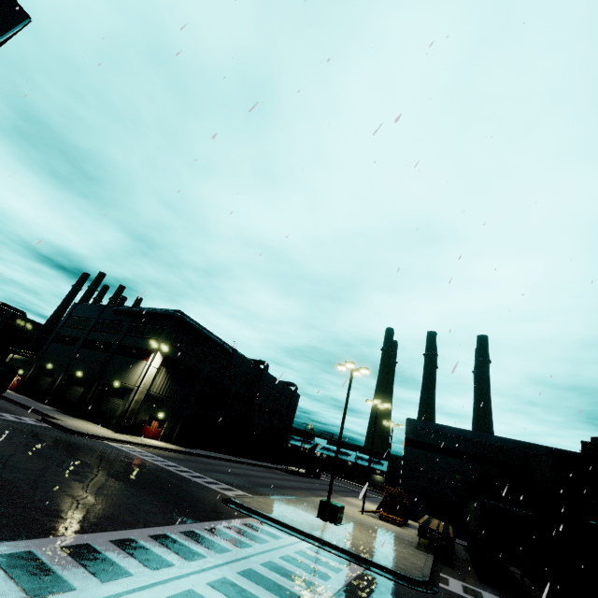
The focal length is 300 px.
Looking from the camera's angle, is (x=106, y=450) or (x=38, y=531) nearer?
(x=38, y=531)

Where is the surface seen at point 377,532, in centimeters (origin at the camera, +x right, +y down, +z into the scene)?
(532, 1590, 2039)

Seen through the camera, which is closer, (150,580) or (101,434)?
(150,580)

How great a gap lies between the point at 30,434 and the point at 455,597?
25.1 metres

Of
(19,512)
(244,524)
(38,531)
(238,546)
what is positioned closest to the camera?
(38,531)

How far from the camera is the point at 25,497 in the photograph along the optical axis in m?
9.48

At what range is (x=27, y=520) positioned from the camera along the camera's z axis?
316 inches

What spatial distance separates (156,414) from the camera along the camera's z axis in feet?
118

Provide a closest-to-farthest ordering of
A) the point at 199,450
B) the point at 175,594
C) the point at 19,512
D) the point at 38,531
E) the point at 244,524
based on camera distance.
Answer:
the point at 175,594 < the point at 38,531 < the point at 19,512 < the point at 244,524 < the point at 199,450

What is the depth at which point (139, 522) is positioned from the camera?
33.6 ft

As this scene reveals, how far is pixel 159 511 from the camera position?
12.0 m

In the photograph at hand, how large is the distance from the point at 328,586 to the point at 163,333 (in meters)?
33.1

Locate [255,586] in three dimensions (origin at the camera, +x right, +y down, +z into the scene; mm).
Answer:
(-1201, 7943, 8266)

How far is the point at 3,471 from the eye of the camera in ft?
36.7

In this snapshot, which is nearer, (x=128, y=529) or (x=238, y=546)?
(x=128, y=529)

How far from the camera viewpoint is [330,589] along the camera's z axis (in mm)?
9578

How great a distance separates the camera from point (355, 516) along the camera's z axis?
24.4 metres

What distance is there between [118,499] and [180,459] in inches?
743

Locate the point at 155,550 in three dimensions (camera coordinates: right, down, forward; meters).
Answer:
(-4.11, 7.21, 8.56)

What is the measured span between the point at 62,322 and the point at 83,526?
50284mm

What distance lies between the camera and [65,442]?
65.9ft

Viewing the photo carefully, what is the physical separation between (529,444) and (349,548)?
1186 inches

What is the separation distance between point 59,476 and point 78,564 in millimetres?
7748
